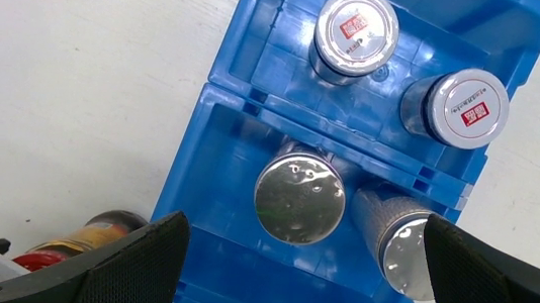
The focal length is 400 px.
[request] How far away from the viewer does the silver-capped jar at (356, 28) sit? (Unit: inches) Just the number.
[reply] 11.2
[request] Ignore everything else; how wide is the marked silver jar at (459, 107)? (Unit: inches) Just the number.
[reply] 2.3
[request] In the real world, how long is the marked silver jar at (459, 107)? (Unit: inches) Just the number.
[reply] 3.8
